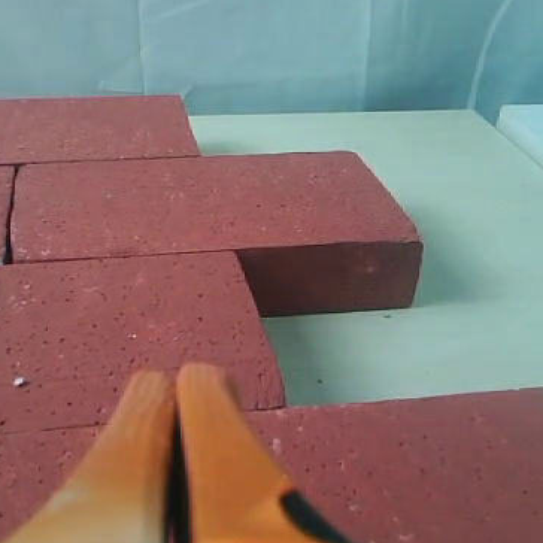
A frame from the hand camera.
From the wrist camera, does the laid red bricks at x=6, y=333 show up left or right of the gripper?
left
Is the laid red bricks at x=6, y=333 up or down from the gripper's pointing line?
down
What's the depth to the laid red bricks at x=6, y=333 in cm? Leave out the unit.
34.3
